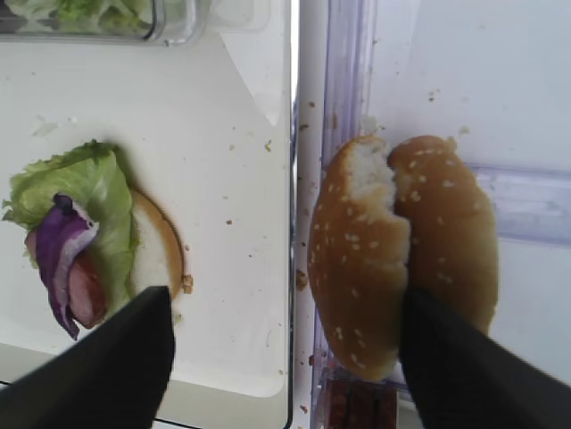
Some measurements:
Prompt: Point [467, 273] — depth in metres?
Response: 0.120

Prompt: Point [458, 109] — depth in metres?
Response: 0.184

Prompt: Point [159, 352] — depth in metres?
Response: 0.108

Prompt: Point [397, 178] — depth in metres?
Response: 0.140

